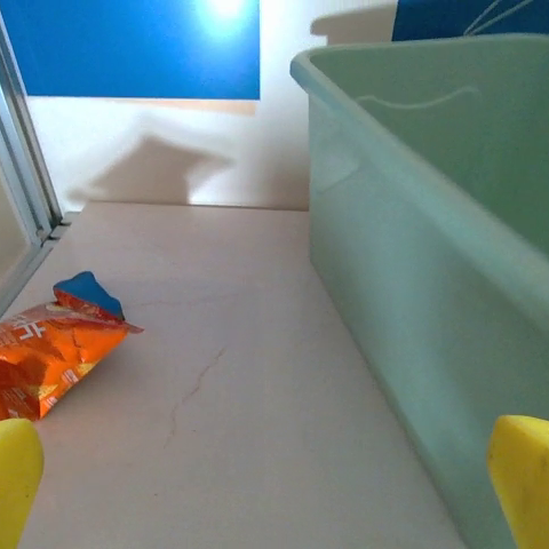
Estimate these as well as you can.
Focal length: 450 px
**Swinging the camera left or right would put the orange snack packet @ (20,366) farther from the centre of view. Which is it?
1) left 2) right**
2)

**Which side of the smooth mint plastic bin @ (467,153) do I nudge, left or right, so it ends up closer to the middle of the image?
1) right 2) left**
1)

